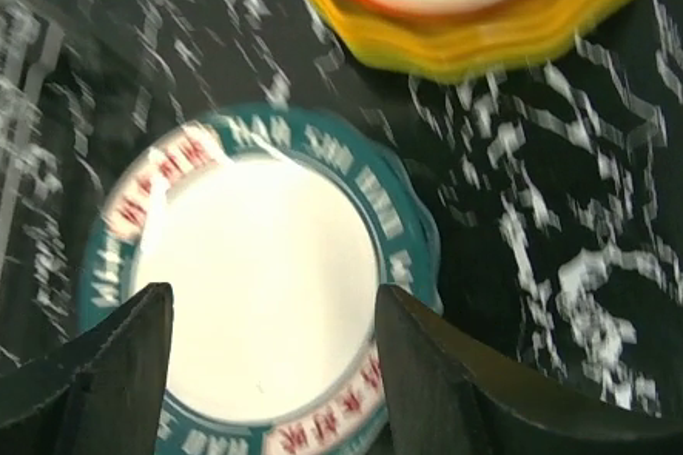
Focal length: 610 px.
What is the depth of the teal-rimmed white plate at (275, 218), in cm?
33.6
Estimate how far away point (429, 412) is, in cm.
9.8
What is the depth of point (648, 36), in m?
0.302
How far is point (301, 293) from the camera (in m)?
0.325
